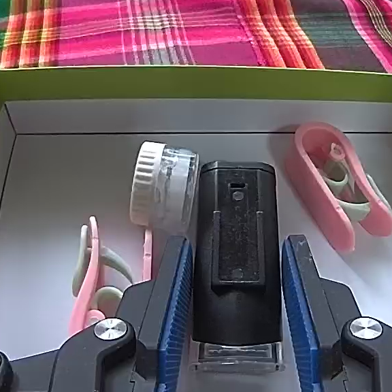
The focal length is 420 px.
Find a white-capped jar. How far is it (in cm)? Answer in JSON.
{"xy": [161, 187], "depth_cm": 12.3}
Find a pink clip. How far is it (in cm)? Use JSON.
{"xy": [338, 190], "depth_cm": 14.5}
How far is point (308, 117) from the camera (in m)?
0.163
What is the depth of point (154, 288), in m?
0.095
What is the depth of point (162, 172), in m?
0.124
